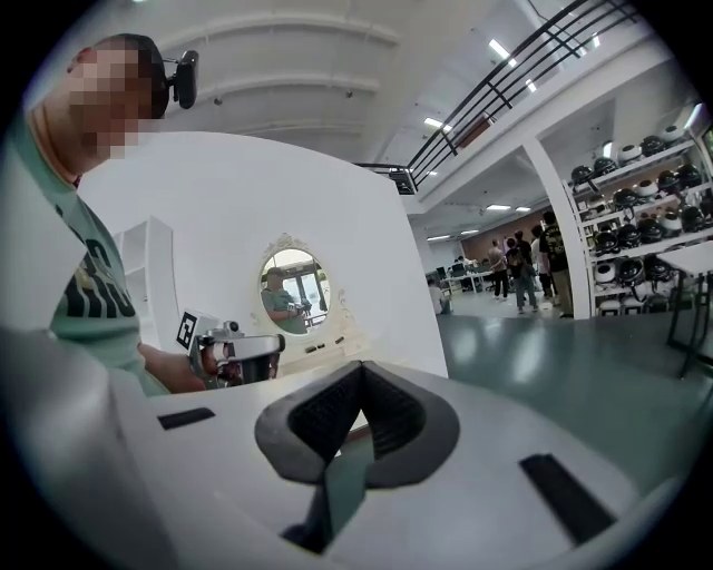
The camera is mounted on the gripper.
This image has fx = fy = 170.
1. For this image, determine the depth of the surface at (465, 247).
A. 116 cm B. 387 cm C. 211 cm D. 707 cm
D. 707 cm
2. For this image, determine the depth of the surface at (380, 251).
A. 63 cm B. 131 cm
B. 131 cm
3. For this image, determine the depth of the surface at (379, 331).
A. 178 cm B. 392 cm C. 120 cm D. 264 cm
C. 120 cm
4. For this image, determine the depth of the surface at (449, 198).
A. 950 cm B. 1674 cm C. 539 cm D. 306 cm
D. 306 cm
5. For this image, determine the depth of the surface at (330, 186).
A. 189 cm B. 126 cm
B. 126 cm
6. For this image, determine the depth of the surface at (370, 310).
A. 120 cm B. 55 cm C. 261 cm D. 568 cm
A. 120 cm
